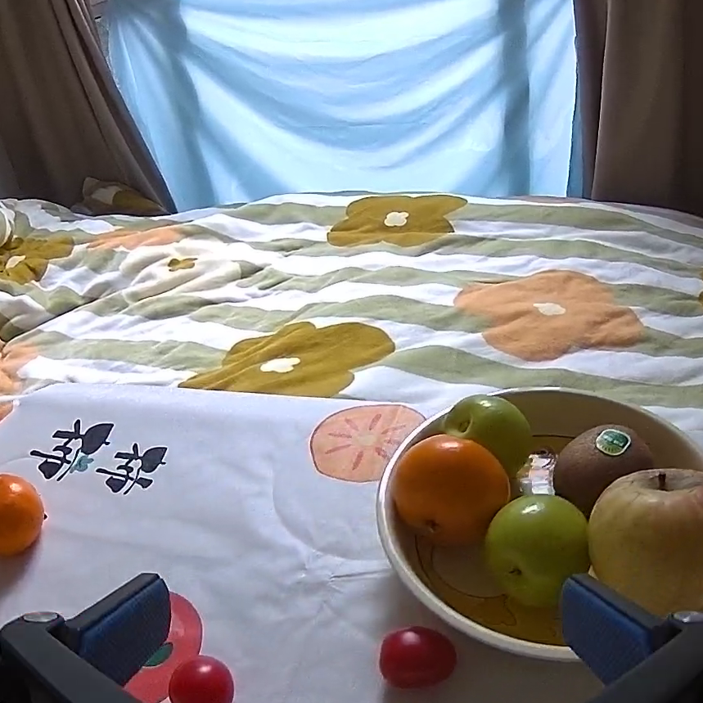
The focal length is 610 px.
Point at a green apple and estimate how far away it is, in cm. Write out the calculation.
Location: (536, 543)
Edges: (501, 586), (575, 506)
Span in pixels = sqrt((575 - 501)^2 + (586 - 506)^2) = 109 px
Physical span: about 5.2 cm
Depth = focal length * physical span / span in pixels = 610 * 5.2 / 109 = 29.1 cm
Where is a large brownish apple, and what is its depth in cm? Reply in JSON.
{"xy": [663, 528], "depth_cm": 22.8}
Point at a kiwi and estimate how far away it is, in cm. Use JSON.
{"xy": [608, 451], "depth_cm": 32.1}
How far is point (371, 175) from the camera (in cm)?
157.2
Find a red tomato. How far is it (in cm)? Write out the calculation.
Location: (417, 657)
Edges: (379, 657), (456, 657)
Span in pixels = 456 - 379 = 77 px
Physical span: about 3.6 cm
Depth = focal length * physical span / span in pixels = 610 * 3.6 / 77 = 28.5 cm
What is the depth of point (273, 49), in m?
1.396
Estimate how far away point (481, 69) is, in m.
1.342
